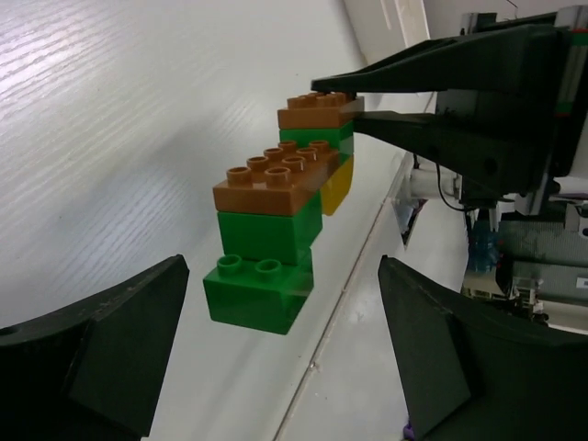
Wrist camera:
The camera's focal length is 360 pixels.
Query: Which is nearer to bumping into the bottom border of the picture: the orange-brown lego seen at (313, 110) or the green brick seen at (262, 296)?
a. the green brick
b. the orange-brown lego
Result: a
Query: If a robot cleared objects in order of distance from the camera, nearest first, would the green brick seen at (262, 296) be cleared before the orange-brown lego seen at (313, 110)?
a. yes
b. no
Result: a
